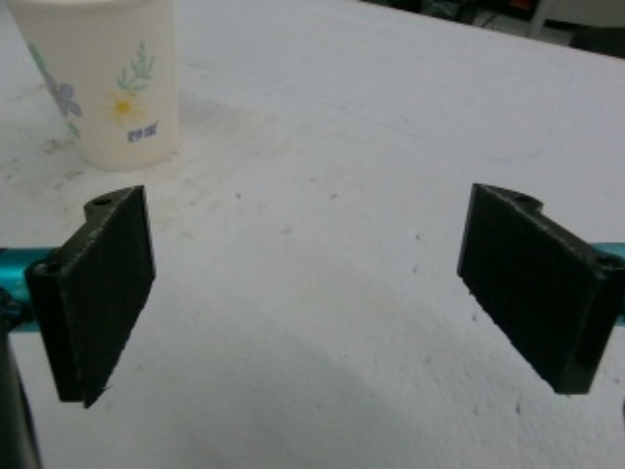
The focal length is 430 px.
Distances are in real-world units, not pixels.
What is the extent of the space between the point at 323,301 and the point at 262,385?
3.9 centimetres

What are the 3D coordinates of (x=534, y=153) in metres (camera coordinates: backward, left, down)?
(-0.238, -0.118, -0.043)

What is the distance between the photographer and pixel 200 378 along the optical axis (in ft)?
0.425

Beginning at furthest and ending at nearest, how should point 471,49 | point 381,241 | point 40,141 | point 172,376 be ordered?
point 471,49
point 40,141
point 381,241
point 172,376

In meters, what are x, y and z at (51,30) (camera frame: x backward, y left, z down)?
(-0.148, 0.097, -0.076)

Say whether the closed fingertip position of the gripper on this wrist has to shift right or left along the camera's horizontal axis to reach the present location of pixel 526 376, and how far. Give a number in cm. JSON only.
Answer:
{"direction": "right", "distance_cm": 7.0}

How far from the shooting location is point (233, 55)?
30.6 cm

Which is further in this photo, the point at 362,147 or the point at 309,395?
the point at 362,147

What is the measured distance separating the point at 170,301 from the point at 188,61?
8.25 inches

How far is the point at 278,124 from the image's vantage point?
0.788ft

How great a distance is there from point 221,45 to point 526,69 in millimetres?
223

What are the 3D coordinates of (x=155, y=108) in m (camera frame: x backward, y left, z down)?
(-0.187, 0.072, -0.057)

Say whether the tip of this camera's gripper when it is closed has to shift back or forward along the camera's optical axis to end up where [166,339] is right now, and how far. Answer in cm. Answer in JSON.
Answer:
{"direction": "forward", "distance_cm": 2.5}

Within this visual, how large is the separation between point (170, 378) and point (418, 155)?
0.165 m

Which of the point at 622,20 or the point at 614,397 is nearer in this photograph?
the point at 614,397

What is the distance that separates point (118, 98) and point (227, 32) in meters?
0.198

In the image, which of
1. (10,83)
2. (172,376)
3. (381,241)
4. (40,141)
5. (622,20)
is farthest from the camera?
(622,20)

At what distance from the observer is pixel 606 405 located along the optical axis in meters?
0.138

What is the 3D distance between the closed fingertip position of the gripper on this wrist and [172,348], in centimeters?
5.9

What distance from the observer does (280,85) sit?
0.906ft

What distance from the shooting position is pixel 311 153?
222 mm

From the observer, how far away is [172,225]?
0.576 ft

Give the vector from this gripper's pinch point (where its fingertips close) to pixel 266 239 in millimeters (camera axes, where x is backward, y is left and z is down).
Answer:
(-62, 17, -4)

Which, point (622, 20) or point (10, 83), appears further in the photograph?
point (622, 20)

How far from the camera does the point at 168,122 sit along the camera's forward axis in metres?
0.199

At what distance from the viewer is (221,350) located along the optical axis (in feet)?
0.450

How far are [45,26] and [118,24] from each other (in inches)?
1.03
